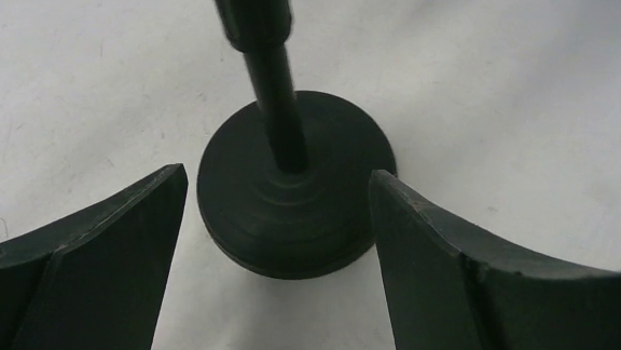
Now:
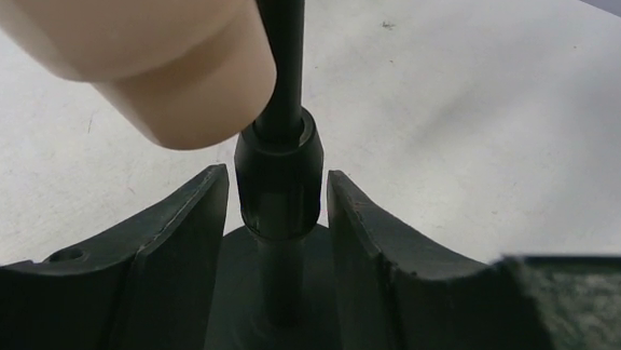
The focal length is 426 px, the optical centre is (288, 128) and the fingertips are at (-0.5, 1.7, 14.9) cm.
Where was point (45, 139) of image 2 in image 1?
[64, 68]
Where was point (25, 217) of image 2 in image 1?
[58, 132]
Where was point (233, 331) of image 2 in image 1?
[252, 185]
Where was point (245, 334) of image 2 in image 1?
[264, 186]
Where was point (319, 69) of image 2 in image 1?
out of view
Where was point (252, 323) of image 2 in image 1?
[267, 176]
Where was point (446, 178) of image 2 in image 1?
[441, 42]
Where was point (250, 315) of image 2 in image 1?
[264, 170]
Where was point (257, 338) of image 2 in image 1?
[275, 187]
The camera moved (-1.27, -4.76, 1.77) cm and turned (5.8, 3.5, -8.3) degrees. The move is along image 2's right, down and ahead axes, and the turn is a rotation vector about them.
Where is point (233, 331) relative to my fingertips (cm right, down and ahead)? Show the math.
Same point in image 1: (252, 185)
Lens distortion: small
Without the rotation = (252, 185) rotated by (-5.8, -3.5, 8.3) degrees = (214, 222)
Disparity in y = 222 − 331 = -109 px
Pixels from centre = 222 − 128 = 94 px
Depth = (focal length × move down − pixels from centre × move ahead) ÷ disparity = (426 × (-4.76) − 94 × 1.77) ÷ (-109) = (-2027.76 − 166.38) ÷ (-109) = -2194.14 ÷ (-109) = 20.1 cm
Right of the camera = (x − centre x) × depth ÷ focal length = (233 − 288) × 20.1 ÷ 426 = -2.6 cm
Down from the camera = (y − centre y) × depth ÷ focal length = (331 − 128) × 20.1 ÷ 426 = 9.6 cm
From the fingertips = (right, down, depth) − fingertips = (-2.6, 9.6, 20.1) − (-0.5, 1.7, 14.9) = (-2.1, 7.9, 5.2) cm
Between the fingers? no
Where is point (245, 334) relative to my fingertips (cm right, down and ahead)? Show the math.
Same point in image 1: (264, 186)
Lens distortion: small
Without the rotation = (264, 186) rotated by (-5.8, -3.5, 8.3) degrees = (226, 225)
Disparity in y = 225 − 334 = -109 px
Pixels from centre = 225 − 128 = 97 px
Depth = (focal length × move down − pixels from centre × move ahead) ÷ disparity = (426 × (-4.76) − 97 × 1.77) ÷ (-109) = (-2027.76 − 171.69) ÷ (-109) = -2199.45 ÷ (-109) = 20.2 cm
Right of the camera = (x − centre x) × depth ÷ focal length = (245 − 288) × 20.2 ÷ 426 = -2.0 cm
Down from the camera = (y − centre y) × depth ÷ focal length = (334 − 128) × 20.2 ÷ 426 = 9.8 cm
From the fingertips = (right, down, depth) − fingertips = (-2.0, 9.8, 20.2) − (-0.5, 1.7, 14.9) = (-1.5, 8.1, 5.3) cm
Between the fingers? no
